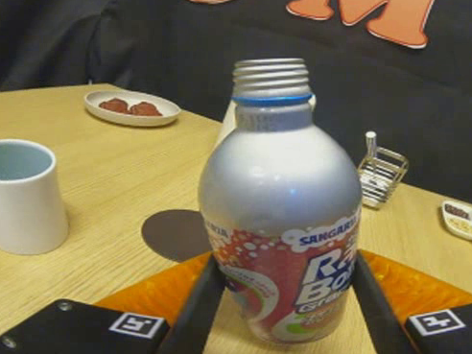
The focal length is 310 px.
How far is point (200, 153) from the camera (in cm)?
48.8
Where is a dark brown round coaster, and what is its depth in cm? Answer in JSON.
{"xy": [174, 227], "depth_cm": 27.7}
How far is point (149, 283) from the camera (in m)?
0.108
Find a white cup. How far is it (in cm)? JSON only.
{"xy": [15, 200], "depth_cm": 13.9}
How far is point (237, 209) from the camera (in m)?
0.101
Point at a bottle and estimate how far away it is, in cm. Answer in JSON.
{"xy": [280, 199], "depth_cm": 9.8}
